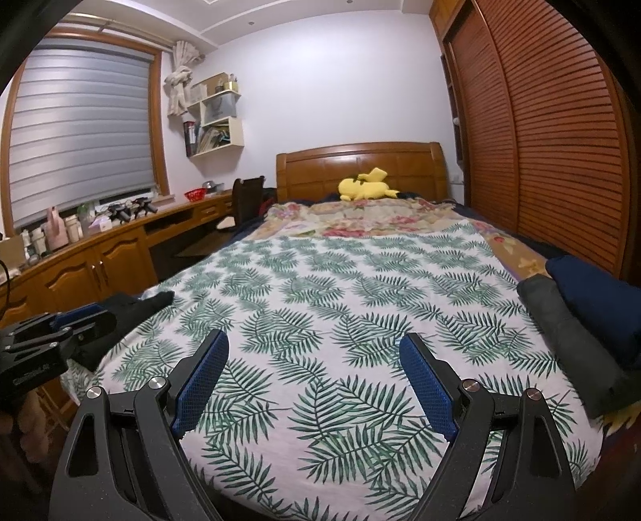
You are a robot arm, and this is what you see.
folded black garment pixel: (136, 306)
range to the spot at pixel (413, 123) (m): 1.74
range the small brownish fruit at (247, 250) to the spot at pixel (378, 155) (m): Not found
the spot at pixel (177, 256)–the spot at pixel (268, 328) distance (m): 1.33
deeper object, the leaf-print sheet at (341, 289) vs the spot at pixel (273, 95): spot at pixel (273, 95)
